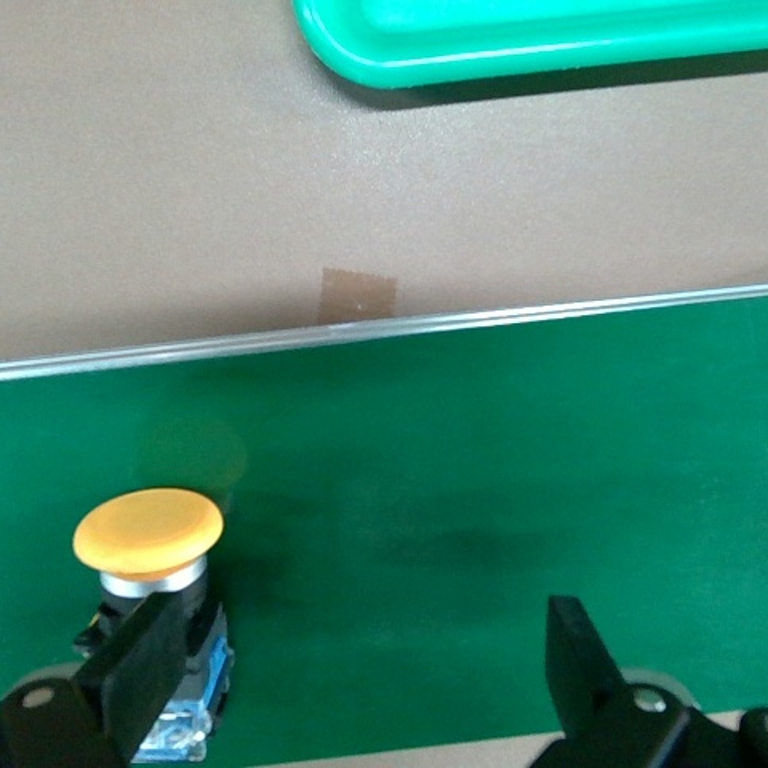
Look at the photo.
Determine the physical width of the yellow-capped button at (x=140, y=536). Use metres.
0.039 metres.
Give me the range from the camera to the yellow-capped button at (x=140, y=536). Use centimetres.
17.1 centimetres.
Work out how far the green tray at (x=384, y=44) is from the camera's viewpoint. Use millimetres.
208 millimetres.
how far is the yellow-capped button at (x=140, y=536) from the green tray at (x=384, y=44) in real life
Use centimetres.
17.5 centimetres.
